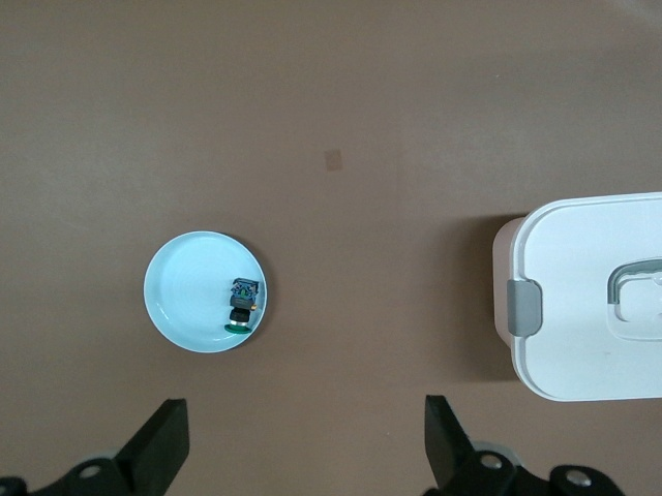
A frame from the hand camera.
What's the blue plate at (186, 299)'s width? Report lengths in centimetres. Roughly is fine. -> 18
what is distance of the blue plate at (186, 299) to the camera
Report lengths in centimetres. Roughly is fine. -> 61
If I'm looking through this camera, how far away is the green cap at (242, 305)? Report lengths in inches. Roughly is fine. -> 23
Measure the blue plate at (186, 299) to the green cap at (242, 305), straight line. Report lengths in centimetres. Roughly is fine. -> 10
